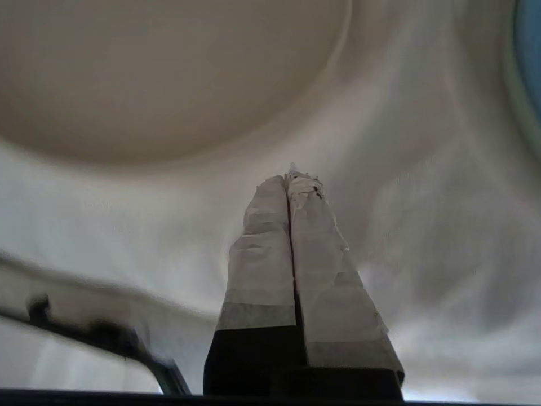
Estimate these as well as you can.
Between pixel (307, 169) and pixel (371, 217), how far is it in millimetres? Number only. 37
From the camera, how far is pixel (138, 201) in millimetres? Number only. 161
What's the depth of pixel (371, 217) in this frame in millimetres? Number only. 166
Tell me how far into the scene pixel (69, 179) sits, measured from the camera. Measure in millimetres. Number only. 160
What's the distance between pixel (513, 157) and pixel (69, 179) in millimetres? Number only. 196
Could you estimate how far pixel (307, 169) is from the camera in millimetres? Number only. 171
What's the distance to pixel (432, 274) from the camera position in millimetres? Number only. 160
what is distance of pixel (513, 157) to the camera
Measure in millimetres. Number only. 159
